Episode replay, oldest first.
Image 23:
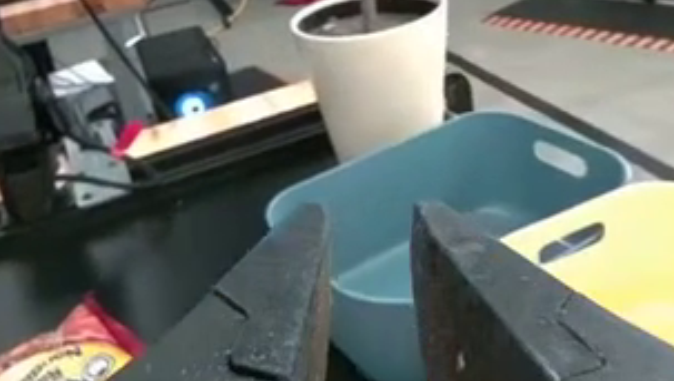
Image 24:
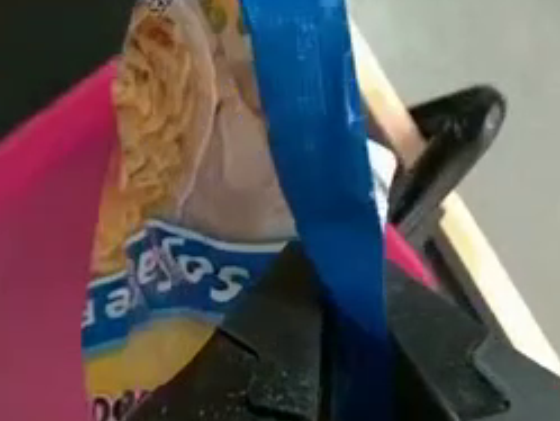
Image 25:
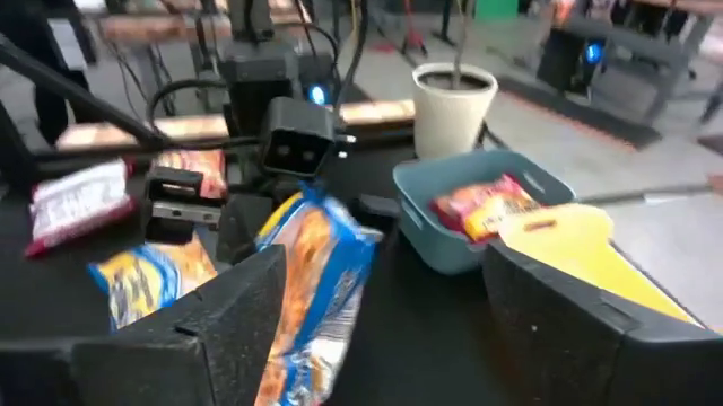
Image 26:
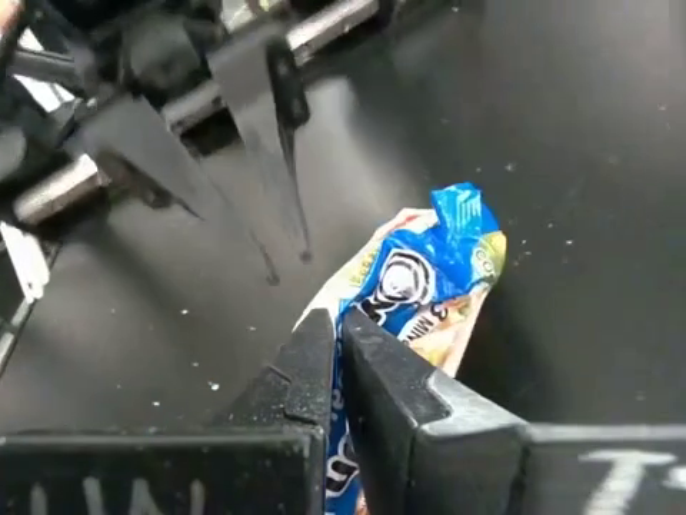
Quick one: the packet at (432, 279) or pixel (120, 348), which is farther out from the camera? Pixel (120, 348).
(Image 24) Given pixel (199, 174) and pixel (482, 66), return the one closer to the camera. Pixel (199, 174).
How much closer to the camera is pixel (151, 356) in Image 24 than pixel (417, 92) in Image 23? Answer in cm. 45.3cm.
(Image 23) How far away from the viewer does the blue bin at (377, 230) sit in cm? 51.9cm.
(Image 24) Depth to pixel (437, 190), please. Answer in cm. 27.4cm.
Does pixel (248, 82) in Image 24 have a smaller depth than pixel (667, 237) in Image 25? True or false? True.
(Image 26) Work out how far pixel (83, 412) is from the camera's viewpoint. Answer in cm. 27.7cm.
